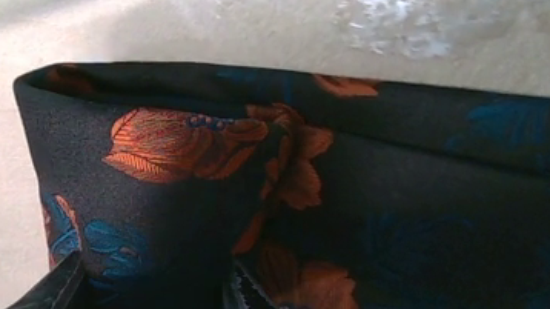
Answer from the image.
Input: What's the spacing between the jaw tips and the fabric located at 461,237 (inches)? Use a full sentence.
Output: The Euclidean distance from the gripper fingertips to the fabric located at 461,237 is 2.8 inches.
